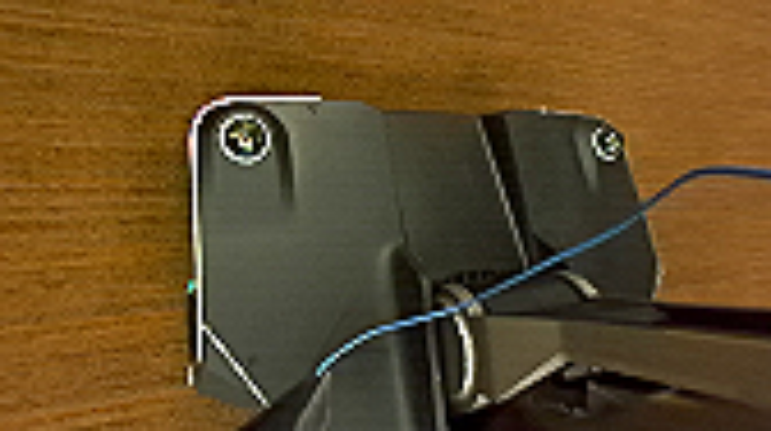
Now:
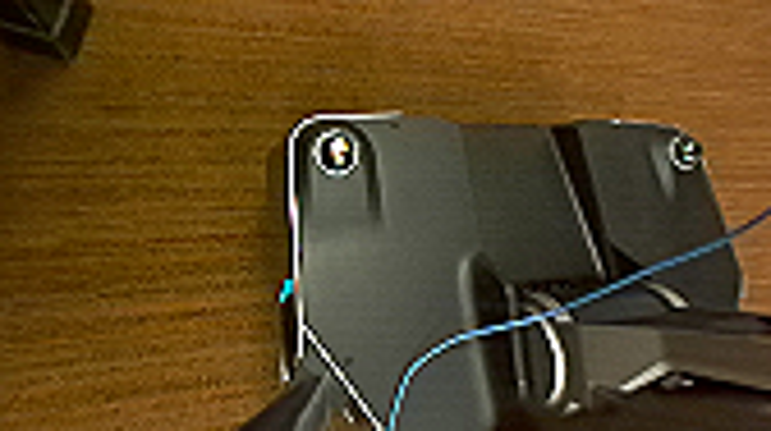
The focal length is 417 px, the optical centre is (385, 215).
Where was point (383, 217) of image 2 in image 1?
[296, 208]
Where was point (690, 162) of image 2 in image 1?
[612, 153]
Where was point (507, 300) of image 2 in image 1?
[422, 291]
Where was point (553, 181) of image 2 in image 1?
[479, 168]
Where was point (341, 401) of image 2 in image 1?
[245, 401]
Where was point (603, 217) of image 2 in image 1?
[527, 208]
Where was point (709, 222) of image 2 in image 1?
[626, 212]
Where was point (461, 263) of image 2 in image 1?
[379, 255]
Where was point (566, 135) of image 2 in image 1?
[494, 124]
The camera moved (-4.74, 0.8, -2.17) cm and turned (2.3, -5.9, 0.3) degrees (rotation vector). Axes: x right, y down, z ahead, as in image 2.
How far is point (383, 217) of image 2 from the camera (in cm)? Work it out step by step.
Same point in image 1: (296, 208)
Lens distortion: small
With the camera's turn undone = (296, 208) rotated by (-2.3, 5.9, -0.3) degrees = (340, 225)
Shift in x = 340 - 383 = -43 px
Pixels from centre = 340 - 385 = -45 px
Depth = (focal length * move right - pixels from centre * move ahead) / shift = (417 * (-4.74) - (-45) * (-2.17)) / (-43) = (-1976.58 - 97.65) / (-43) = -2074.23 / (-43) = 48.2 cm
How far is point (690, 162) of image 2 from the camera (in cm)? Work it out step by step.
Same point in image 1: (612, 153)
Lens distortion: small
With the camera's turn undone = (612, 153) rotated by (-2.3, 5.9, -0.3) degrees = (669, 165)
Shift in x = 669 - 690 = -21 px
Pixels from centre = 669 - 385 = 284 px
Depth = (focal length * move right - pixels from centre * move ahead) / shift = (417 * (-4.74) - 284 * (-2.17)) / (-21) = (-1976.58 - (-616.28)) / (-21) = -1360.3 / (-21) = 64.8 cm
